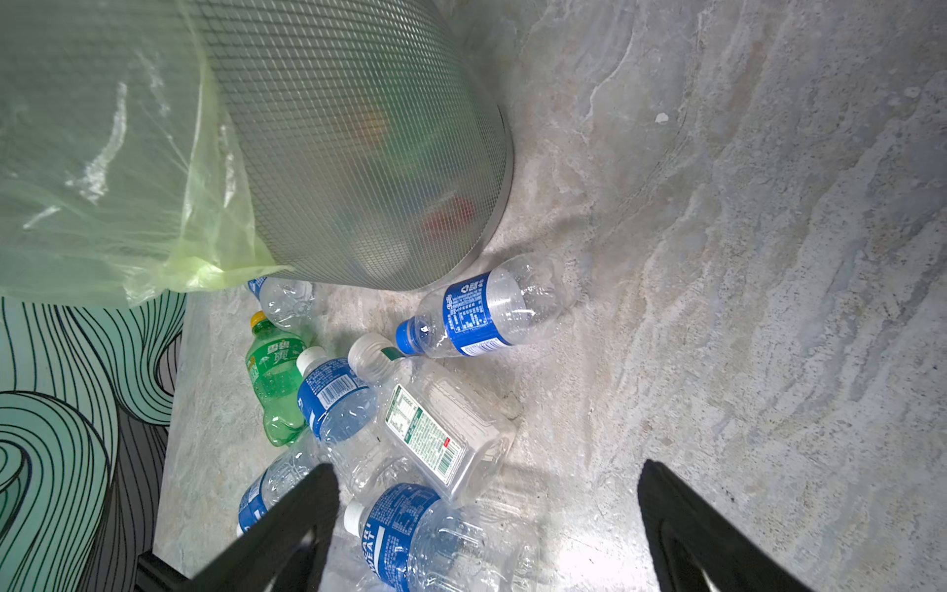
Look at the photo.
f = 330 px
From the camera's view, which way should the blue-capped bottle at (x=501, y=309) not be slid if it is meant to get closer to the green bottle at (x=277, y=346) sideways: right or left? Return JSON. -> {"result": "right"}
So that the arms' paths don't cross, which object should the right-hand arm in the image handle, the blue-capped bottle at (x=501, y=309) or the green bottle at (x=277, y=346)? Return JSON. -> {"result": "the blue-capped bottle"}
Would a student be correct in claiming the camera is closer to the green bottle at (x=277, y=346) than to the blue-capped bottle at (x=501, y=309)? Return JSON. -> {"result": "no"}
